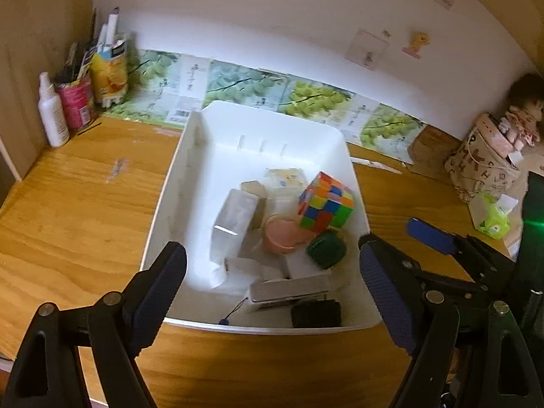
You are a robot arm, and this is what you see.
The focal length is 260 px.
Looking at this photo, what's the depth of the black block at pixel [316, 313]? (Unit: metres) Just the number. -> 0.268
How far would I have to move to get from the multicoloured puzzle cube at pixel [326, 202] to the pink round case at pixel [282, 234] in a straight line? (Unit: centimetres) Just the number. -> 6.7
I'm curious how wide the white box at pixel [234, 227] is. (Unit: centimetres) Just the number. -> 3.3
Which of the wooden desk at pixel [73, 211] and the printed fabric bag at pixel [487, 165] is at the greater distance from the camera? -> printed fabric bag
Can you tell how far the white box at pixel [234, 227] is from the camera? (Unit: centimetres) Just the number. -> 24.7
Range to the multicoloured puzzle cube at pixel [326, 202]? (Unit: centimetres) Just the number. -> 30.7
